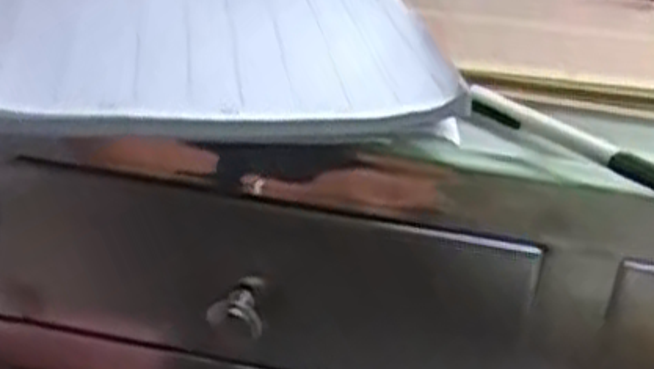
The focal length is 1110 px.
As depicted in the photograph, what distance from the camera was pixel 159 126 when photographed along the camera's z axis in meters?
0.43

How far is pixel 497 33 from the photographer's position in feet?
2.06

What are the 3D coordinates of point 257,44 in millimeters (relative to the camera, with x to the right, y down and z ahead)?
(-32, -64, 510)

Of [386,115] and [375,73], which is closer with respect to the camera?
[386,115]

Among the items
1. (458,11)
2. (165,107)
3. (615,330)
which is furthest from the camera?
(458,11)

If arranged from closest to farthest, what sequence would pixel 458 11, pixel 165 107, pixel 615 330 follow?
1. pixel 165 107
2. pixel 615 330
3. pixel 458 11

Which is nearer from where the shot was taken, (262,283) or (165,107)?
(165,107)

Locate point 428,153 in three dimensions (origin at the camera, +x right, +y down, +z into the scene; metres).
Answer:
(0.041, -0.013, 0.457)

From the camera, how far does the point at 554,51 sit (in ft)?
2.07

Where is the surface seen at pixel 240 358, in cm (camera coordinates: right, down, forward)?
(-4.0, 8.0, 51.1)

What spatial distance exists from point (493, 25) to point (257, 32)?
0.544ft

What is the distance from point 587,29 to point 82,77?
1.095ft

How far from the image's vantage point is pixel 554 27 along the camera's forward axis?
658 mm

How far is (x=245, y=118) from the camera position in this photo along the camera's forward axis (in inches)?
16.91

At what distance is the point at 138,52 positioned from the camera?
1.570 feet

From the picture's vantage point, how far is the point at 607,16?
683 millimetres

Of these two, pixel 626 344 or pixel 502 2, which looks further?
pixel 502 2

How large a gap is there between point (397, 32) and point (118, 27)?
0.13 metres

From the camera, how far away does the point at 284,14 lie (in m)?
0.56

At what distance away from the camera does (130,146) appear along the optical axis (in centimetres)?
45.8

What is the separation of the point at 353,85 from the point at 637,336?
16.3cm

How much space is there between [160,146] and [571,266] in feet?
0.59

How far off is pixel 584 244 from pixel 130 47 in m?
0.21
